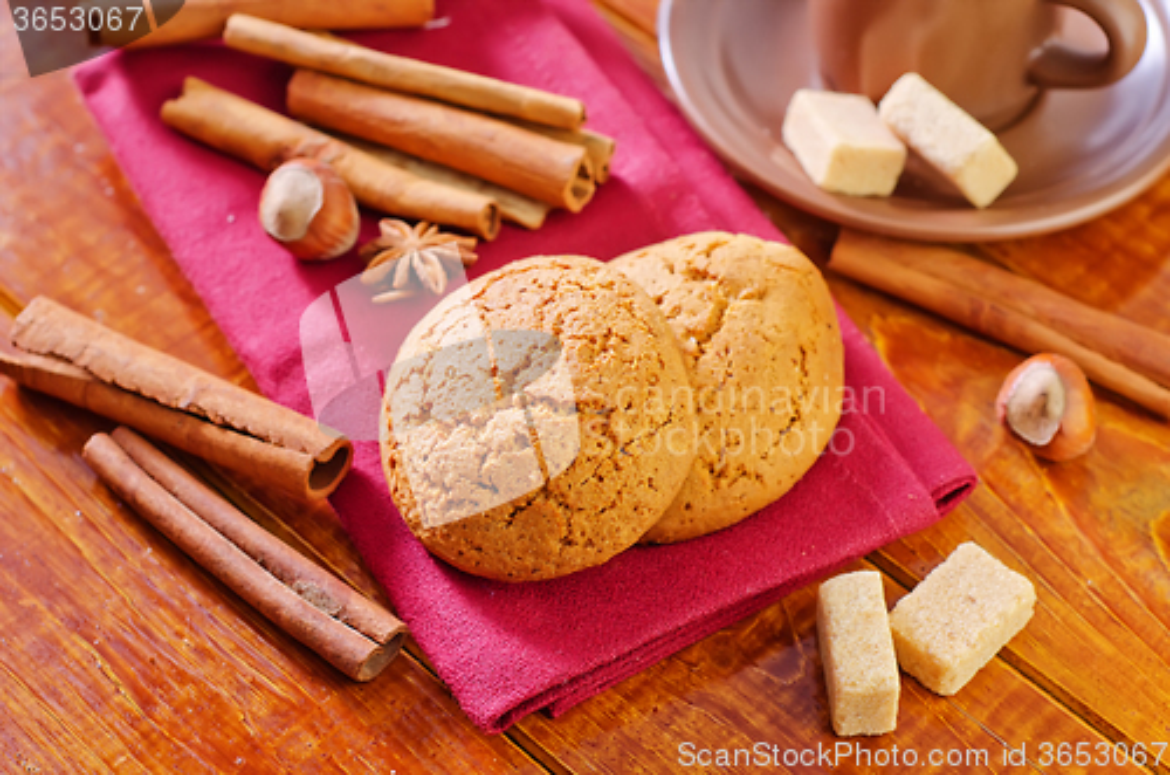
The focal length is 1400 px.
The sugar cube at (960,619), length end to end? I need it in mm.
I'd put the sugar cube at (960,619) at 25mm.
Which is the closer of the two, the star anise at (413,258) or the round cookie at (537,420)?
I'd say the round cookie.
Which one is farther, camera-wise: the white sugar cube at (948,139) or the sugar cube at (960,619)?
I'd go with the white sugar cube.
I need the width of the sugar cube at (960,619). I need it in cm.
I'd say 1.8cm.
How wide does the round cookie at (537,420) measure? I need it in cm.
About 5.7cm, judging by the image.
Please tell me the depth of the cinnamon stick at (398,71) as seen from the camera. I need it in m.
Its depth is about 0.298m.
